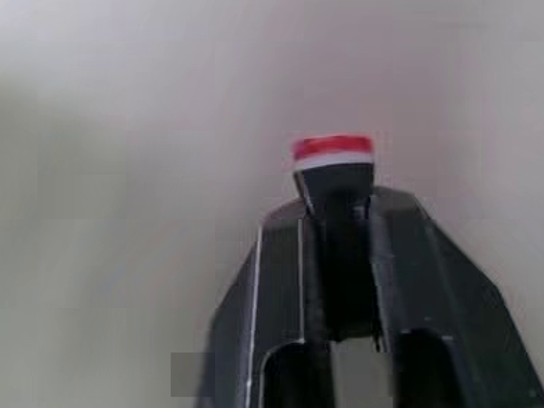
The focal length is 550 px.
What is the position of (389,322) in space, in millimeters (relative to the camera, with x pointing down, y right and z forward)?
(14, 14, 64)

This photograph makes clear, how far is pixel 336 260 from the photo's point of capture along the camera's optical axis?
3.43 inches

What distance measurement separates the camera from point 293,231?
3.46 inches

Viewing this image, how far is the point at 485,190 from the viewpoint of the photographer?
4.64 inches

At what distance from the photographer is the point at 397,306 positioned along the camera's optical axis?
6.5 centimetres

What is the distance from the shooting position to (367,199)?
90 mm

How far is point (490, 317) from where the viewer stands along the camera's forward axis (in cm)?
6.6

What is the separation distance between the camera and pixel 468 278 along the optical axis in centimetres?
7.0

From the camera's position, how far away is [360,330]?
86mm

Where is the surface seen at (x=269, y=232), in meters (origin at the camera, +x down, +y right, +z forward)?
(0.005, 0.000, 0.089)

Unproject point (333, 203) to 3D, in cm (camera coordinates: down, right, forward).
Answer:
(0.0, 1.0, 8.9)

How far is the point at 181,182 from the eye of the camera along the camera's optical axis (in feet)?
0.428
